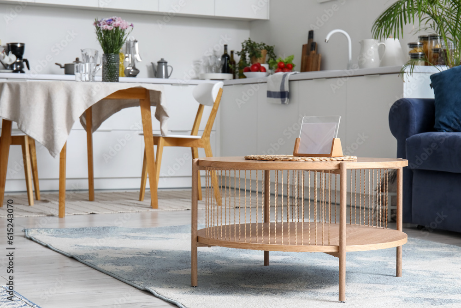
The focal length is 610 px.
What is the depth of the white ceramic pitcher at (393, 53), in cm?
414.8
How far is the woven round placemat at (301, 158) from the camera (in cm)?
182.9
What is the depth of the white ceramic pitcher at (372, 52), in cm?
420.3
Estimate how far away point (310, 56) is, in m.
5.242
